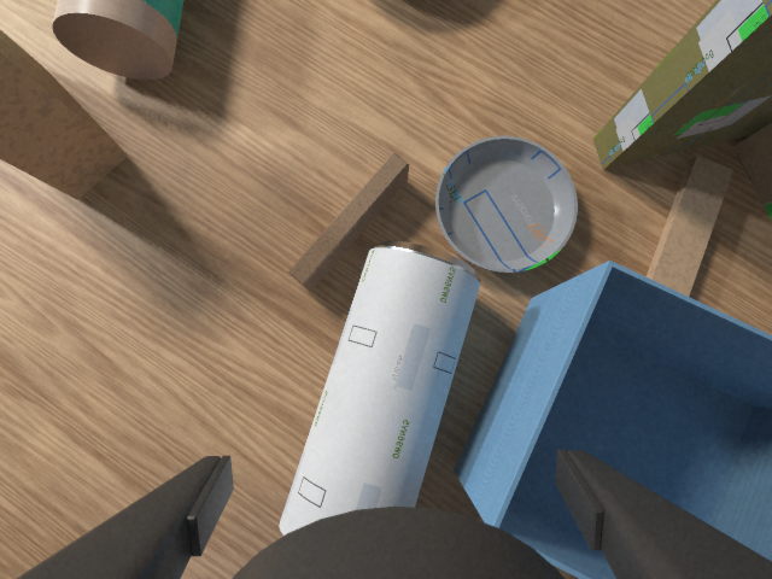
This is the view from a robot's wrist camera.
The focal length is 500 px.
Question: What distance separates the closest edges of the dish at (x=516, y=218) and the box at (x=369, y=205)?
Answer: 1.6 cm

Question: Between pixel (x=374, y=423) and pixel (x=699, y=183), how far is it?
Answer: 20.5 cm

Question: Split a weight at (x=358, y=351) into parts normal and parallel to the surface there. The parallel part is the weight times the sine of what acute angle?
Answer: 36 deg

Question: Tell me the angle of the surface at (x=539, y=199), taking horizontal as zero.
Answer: 0 deg

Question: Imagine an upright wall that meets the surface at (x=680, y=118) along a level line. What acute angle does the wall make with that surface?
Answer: 0 deg

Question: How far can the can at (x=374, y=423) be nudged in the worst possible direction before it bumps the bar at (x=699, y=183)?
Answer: 8.7 cm

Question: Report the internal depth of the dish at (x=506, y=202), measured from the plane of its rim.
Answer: 1.1 cm

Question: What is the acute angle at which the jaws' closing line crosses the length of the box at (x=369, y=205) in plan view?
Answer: 49 deg

